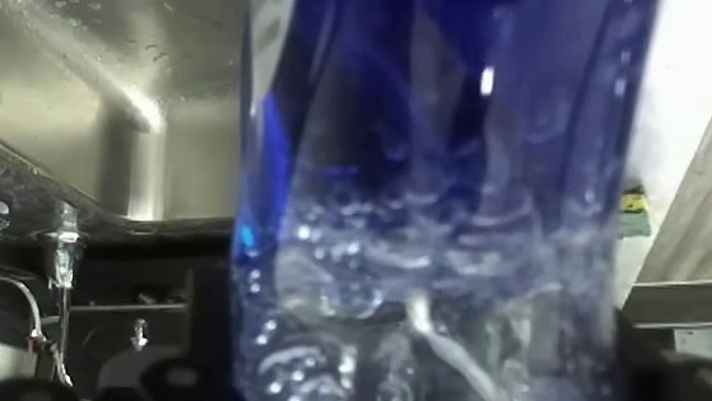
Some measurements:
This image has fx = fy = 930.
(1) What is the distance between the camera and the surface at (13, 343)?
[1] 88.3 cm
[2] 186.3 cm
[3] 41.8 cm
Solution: 1
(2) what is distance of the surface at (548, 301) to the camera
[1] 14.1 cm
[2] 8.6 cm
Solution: 1
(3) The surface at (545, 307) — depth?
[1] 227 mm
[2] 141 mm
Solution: 2
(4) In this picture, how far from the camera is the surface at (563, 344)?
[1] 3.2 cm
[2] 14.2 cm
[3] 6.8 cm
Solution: 2
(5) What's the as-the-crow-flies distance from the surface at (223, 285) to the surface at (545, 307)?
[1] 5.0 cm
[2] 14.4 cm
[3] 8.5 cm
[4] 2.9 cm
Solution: 1
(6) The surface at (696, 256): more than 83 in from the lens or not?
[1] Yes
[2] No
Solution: 1
